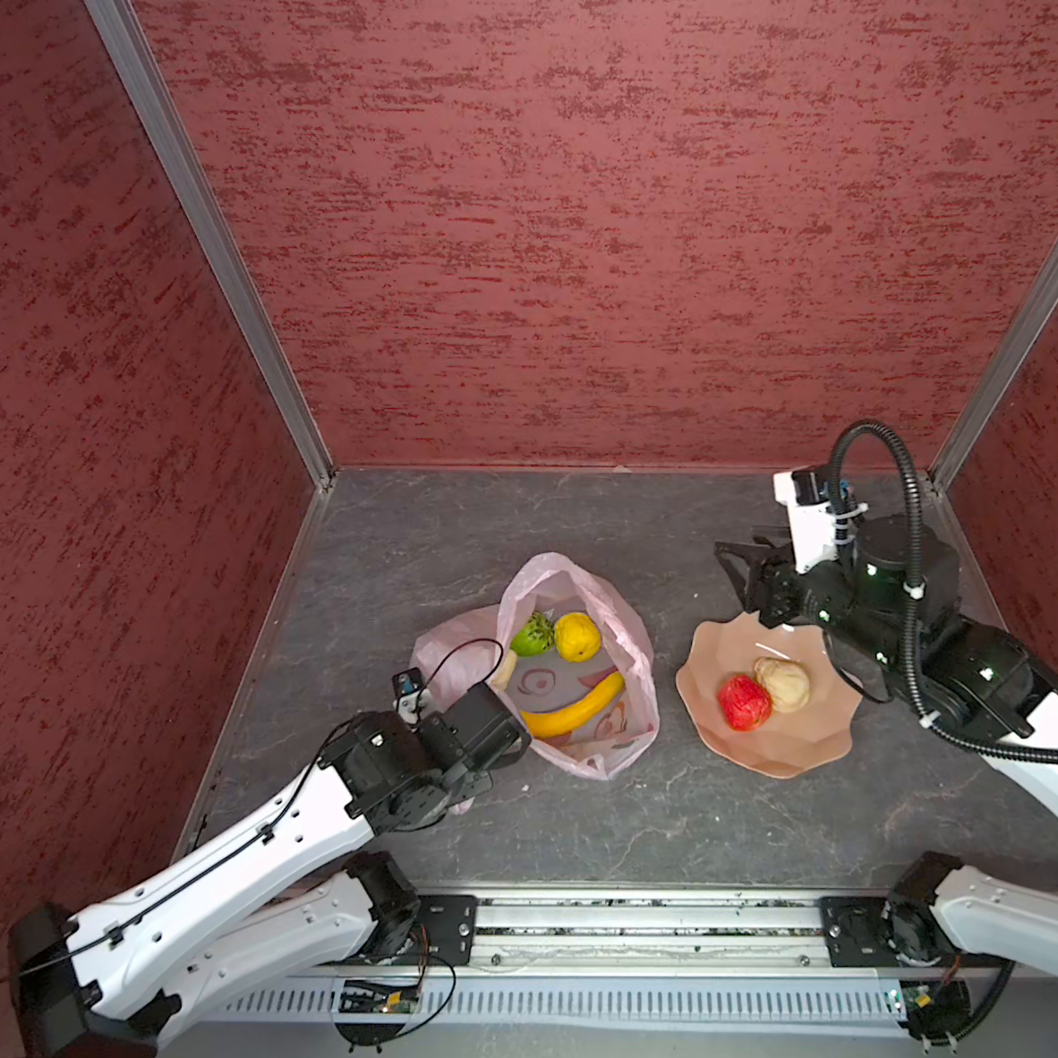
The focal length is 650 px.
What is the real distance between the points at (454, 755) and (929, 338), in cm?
96.3
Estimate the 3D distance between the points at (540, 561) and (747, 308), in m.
0.523
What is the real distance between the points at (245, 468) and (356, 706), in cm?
41.8
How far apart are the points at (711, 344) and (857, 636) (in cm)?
65.0
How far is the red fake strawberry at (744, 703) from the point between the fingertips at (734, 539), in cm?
30.4
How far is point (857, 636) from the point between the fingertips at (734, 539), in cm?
17.5
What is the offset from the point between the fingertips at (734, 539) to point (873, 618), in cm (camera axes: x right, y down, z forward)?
8.3, 6.3, -14.7
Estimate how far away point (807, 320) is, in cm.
101.6
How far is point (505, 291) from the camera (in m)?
0.978
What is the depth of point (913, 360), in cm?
108.2
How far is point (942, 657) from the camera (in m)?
0.495
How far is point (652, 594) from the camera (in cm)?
106.8
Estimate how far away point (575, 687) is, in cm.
96.0
